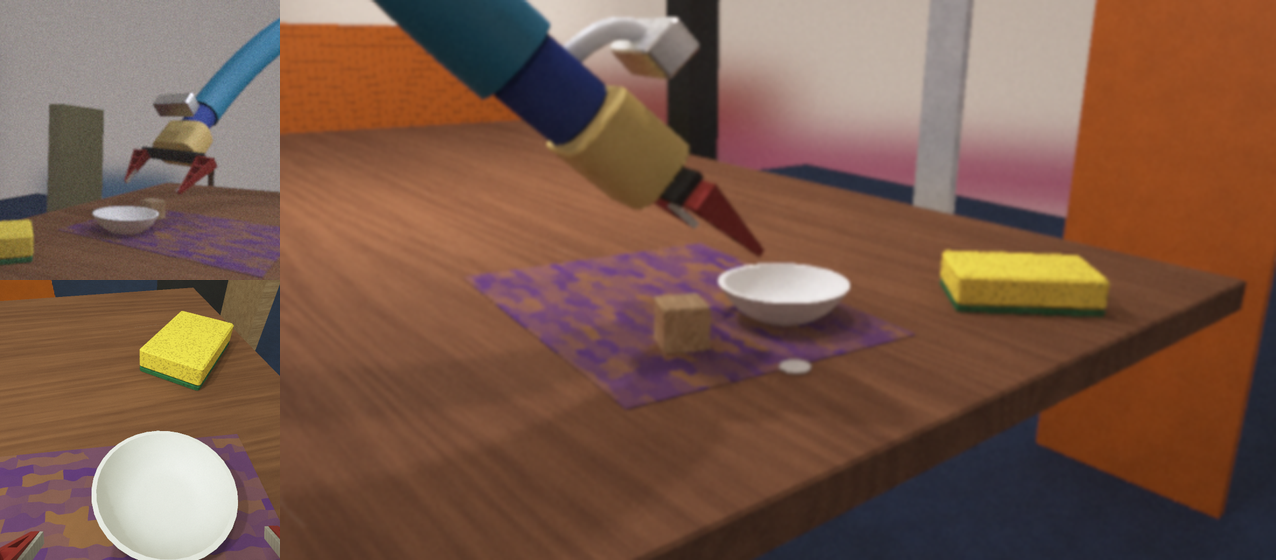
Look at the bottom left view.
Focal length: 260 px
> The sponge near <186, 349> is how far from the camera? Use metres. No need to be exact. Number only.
0.27
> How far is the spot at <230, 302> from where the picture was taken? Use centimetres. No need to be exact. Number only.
135
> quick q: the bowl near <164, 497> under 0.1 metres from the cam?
no
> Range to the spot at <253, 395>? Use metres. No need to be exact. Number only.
0.26
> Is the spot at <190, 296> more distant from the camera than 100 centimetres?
no
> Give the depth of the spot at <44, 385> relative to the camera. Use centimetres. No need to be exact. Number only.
27
